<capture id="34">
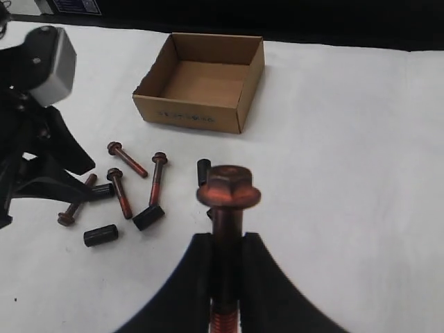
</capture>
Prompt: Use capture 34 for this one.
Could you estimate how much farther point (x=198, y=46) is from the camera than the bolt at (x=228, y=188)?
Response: Roughly 450 millimeters.

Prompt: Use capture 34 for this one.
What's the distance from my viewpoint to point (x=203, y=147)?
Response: Roughly 456 millimeters.

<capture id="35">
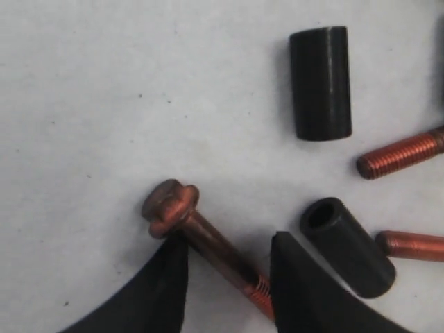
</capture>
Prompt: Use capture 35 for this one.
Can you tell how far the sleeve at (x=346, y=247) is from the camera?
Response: It's roughly 115 millimeters from the lens.

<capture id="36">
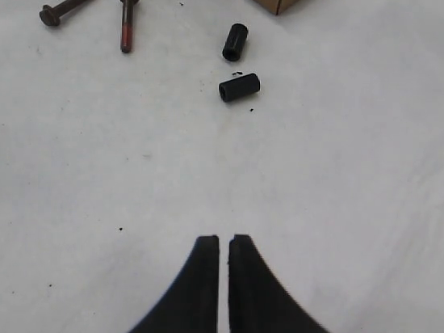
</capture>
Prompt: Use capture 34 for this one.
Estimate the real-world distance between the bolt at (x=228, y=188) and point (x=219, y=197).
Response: The distance is about 4 millimeters.

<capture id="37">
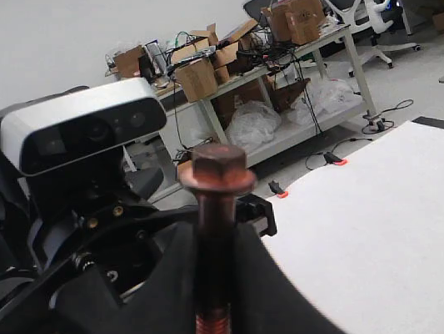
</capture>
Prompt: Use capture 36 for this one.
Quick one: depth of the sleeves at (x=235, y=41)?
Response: Roughly 366 millimeters from the viewpoint.

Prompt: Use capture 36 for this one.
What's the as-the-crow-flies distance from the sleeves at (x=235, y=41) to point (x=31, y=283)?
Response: 258 millimeters

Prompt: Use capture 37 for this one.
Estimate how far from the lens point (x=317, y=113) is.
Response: The camera is 2456 millimeters from point (x=317, y=113).

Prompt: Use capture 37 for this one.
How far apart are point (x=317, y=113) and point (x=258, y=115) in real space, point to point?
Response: Best guess: 369 millimeters.

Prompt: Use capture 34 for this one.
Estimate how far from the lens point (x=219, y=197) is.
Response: Estimated at 96 millimeters.

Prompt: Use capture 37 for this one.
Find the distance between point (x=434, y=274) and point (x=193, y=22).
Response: Roughly 3439 millimeters.

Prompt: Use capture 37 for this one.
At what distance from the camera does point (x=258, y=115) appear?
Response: Approximately 2586 millimeters.

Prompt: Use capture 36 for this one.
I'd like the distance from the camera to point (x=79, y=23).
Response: Maybe 375 millimeters.

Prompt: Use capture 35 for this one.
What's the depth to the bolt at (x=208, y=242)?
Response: It's roughly 111 millimeters from the lens.

